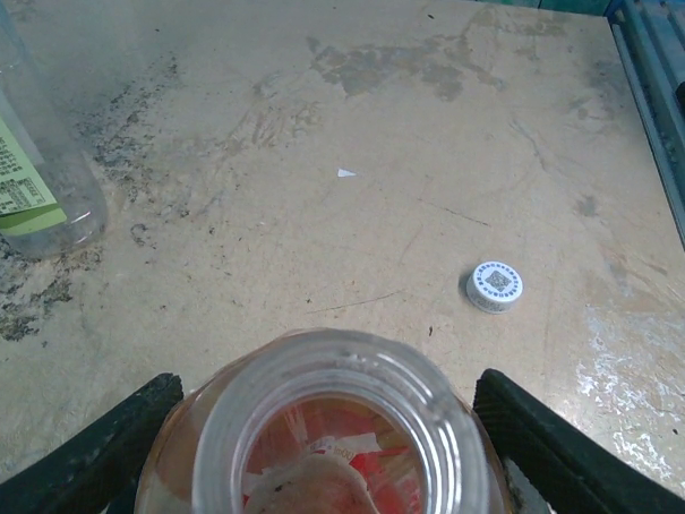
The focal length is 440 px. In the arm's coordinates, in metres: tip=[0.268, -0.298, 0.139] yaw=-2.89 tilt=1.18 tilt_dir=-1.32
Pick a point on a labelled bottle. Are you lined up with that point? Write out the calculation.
Labelled bottle: at (331, 420)
Where the gripper would land if lowered straight down: (327, 396)
Offset right in the image ≈ 0.000 m
Offset up in the image ≈ -0.010 m
Image right, in the arm's axes = (cos(yaw), sin(yaw)) = (cos(-2.89), sin(-2.89)) = (-0.969, -0.249)
Image up, in the arm's axes = (-sin(yaw), cos(yaw)) = (0.249, -0.969)
Move = offset right × image right + offset up × image up = 0.000 × (-0.969, -0.249) + (-0.010) × (0.249, -0.969) = (-0.002, 0.010) m
Target = tip + move = (0.268, -0.298) + (-0.002, 0.010) = (0.266, -0.288) m
Distance to move = √((-0.002)² + 0.010²) = 0.010 m
Lined up (within 0.02 m)? 0.010 < 0.02, so yes
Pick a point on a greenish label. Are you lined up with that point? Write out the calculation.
Greenish label: at (1, 180)
Where the gripper would land if lowered straight down: (327, 396)
Offset right in the image ≈ -0.168 m
Offset up in the image ≈ 0.134 m
Image right, in the arm's axes = (cos(yaw), sin(yaw)) = (cos(-2.89), sin(-2.89)) = (-0.969, -0.249)
Image up, in the arm's axes = (-sin(yaw), cos(yaw)) = (0.249, -0.969)
Move = offset right × image right + offset up × image up = -0.168 × (-0.969, -0.249) + 0.134 × (0.249, -0.969) = (0.196, -0.088) m
Target = tip + move = (0.268, -0.298) + (0.196, -0.088) = (0.464, -0.386) m
Distance to move = √(0.196² + (-0.088)²) = 0.215 m
Lined up (within 0.02 m)? 0.215 ≥ 0.02, so no
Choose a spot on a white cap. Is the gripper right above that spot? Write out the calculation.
White cap: at (495, 287)
Where the gripper would land if lowered straight down: (327, 396)
Offset right in the image ≈ 0.096 m
Offset up in the image ≈ 0.111 m
Image right, in the arm's axes = (cos(yaw), sin(yaw)) = (cos(-2.89), sin(-2.89)) = (-0.969, -0.249)
Image up, in the arm's axes = (-sin(yaw), cos(yaw)) = (0.249, -0.969)
Move = offset right × image right + offset up × image up = 0.096 × (-0.969, -0.249) + 0.111 × (0.249, -0.969) = (-0.065, -0.131) m
Target = tip + move = (0.268, -0.298) + (-0.065, -0.131) = (0.203, -0.429) m
Distance to move = √((-0.065)² + (-0.131)²) = 0.146 m
Lined up (within 0.02 m)? 0.146 ≥ 0.02, so no
